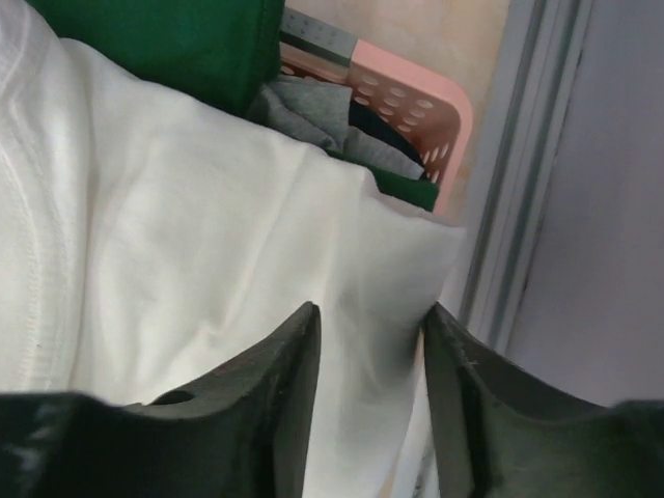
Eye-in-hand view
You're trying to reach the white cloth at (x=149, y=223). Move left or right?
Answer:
left
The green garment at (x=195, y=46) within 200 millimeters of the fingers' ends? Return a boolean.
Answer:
True
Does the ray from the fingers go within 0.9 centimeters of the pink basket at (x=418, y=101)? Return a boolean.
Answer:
False
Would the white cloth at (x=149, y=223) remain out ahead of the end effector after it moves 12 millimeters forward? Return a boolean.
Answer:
True
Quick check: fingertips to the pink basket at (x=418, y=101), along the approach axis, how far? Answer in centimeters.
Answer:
Estimated 12.3 centimeters.
